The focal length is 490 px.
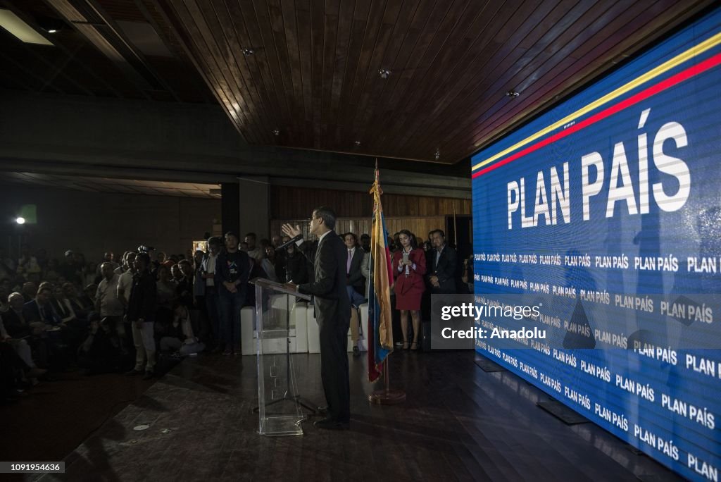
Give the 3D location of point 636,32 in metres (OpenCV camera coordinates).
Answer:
(1.91, -1.44, 3.40)

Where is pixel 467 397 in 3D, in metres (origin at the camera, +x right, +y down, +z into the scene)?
(1.03, 1.49, 4.70)

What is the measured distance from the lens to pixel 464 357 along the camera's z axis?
21.1 ft

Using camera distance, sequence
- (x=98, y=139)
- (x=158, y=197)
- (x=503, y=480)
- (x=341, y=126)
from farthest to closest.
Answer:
1. (x=158, y=197)
2. (x=98, y=139)
3. (x=341, y=126)
4. (x=503, y=480)

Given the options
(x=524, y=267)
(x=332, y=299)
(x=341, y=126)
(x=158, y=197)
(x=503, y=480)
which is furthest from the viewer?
(x=158, y=197)

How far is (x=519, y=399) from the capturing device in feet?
15.2

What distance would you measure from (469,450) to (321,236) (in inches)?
76.5

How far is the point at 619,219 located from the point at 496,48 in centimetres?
158

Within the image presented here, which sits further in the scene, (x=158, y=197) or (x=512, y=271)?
(x=158, y=197)

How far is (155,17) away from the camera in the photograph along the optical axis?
20.0 feet

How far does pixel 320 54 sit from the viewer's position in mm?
4074

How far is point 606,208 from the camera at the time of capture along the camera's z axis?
12.4ft

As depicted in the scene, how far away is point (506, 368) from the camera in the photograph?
572 cm

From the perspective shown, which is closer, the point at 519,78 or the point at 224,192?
the point at 519,78

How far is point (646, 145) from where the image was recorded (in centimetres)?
331

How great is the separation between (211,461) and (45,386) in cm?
322

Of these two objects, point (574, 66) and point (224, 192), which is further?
point (224, 192)

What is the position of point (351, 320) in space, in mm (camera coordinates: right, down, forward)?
(-122, 1097, 6809)

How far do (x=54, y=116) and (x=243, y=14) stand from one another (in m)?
8.68

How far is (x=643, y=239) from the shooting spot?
11.0ft

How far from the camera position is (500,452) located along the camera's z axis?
11.1 ft

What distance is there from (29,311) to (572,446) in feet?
19.5

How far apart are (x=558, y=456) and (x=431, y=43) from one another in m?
3.10
